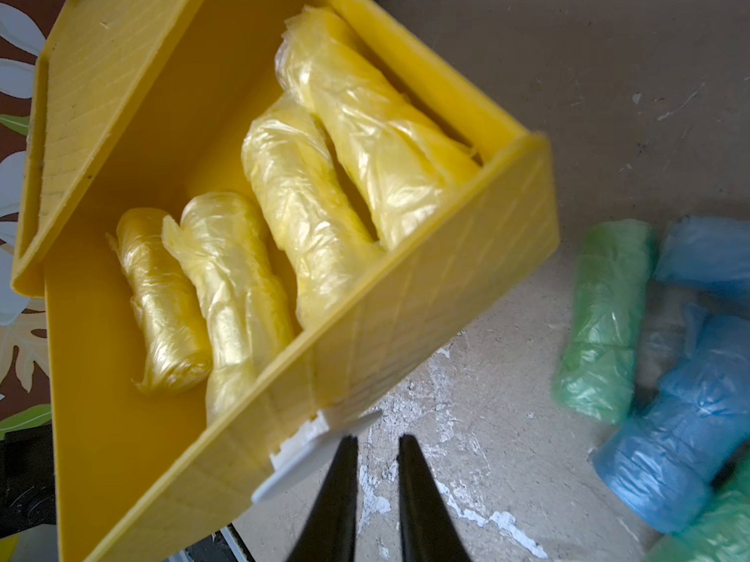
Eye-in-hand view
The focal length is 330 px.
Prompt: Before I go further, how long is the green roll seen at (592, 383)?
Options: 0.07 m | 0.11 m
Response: 0.11 m

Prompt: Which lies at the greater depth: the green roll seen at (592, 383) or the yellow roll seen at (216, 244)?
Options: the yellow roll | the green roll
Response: the green roll

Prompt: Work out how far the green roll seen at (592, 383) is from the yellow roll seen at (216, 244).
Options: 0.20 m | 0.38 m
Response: 0.20 m

